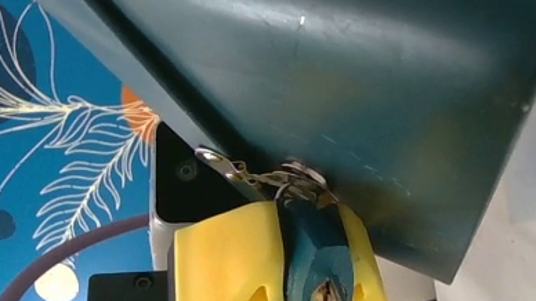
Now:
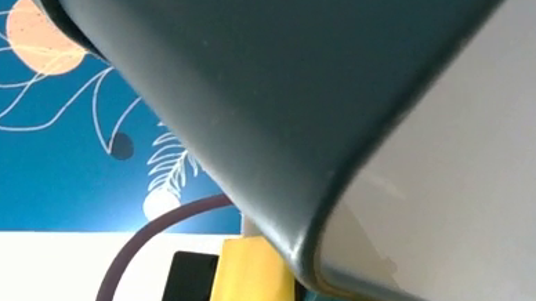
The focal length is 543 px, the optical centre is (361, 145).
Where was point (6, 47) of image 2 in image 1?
out of view
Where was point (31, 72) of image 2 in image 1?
out of view
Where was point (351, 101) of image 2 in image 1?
moved
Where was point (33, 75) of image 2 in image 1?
out of view
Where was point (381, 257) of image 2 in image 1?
moved
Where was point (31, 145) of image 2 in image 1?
out of view
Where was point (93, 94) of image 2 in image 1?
out of view
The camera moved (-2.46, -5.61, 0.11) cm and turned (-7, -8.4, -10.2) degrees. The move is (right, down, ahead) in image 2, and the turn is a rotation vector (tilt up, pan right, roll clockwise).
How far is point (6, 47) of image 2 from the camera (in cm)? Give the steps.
Match in image 1: out of view, so can't triangulate
Depth ≈ 66.2 cm
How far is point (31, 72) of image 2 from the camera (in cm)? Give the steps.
Match in image 1: out of view, so can't triangulate
Depth ≈ 66.6 cm
